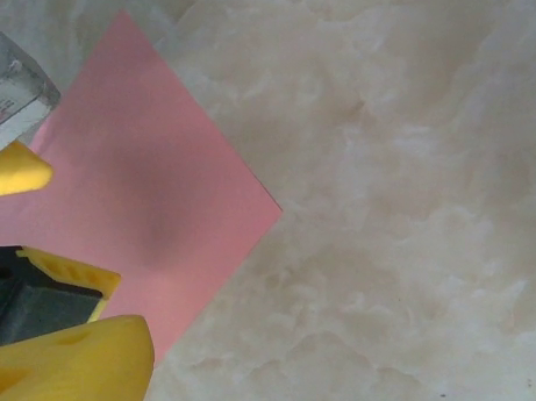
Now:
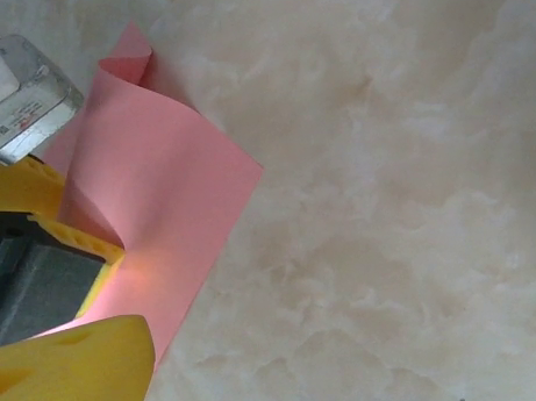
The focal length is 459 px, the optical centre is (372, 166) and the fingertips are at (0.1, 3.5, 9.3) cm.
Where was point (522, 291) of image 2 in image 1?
[498, 295]
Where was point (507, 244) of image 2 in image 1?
[484, 254]
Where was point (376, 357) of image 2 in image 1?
[364, 357]
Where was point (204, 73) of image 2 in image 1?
[204, 91]
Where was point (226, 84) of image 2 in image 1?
[225, 102]
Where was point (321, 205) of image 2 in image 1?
[315, 216]
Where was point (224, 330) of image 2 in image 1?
[219, 335]
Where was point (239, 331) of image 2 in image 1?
[233, 336]
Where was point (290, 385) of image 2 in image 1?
[282, 385]
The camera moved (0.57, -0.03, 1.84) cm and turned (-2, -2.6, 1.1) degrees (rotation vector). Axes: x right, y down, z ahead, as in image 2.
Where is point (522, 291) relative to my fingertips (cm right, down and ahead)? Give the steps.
Match in image 1: (498, 295)
Lens distortion: small
Corrected for the turn = (498, 295) rotated by (2, 2.6, -1.1) degrees = (522, 277)
Parallax in y = 277 - 291 = -14 px
Pixels from centre = 277 - 166 = 111 px
Depth = (focal length * move down - pixels from centre * move ahead) / parallax = (459 * (-0.03) - 111 * 1.84) / (-14) = (-13.77 - 204.24) / (-14) = -218.01 / (-14) = 15.6 cm
Right of the camera = (x - centre x) * depth / focal length = (522 - 372) * 15.6 / 459 = 5.1 cm
Down from the camera = (y - centre y) * depth / focal length = (291 - 166) * 15.6 / 459 = 4.2 cm
From the fingertips = (right, down, depth) - fingertips = (5.1, 4.2, 15.6) - (0.1, 3.5, 9.3) = (5.0, 0.7, 6.3) cm
Between the fingers? no
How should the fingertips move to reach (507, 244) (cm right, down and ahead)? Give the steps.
Match in image 1: (484, 254)
Lens distortion: small
Corrected for the turn = (484, 254) rotated by (2, 2.6, -1.1) degrees = (507, 236)
Parallax in y = 236 - 244 = -8 px, too small to triangulate
Depth by eye ≈ 16.2 cm
Right of the camera = (x - centre x) * depth / focal length = (507 - 372) * 16.2 / 459 = 4.8 cm
Down from the camera = (y - centre y) * depth / focal length = (244 - 166) * 16.2 / 459 = 2.8 cm
From the fingertips = (right, down, depth) - fingertips = (4.8, 2.8, 16.2) - (0.1, 3.5, 9.3) = (4.7, -0.7, 6.9) cm
Between the fingers? no
